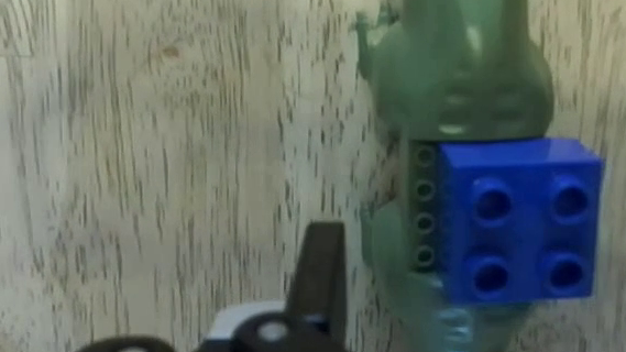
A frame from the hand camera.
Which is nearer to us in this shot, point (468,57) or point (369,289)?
point (468,57)

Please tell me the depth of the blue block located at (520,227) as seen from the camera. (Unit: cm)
16.7 centimeters

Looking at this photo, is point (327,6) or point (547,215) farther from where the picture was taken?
point (327,6)

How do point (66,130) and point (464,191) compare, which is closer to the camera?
point (464,191)

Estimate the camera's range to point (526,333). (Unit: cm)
25.2 centimeters

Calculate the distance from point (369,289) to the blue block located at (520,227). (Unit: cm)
8.8 centimeters

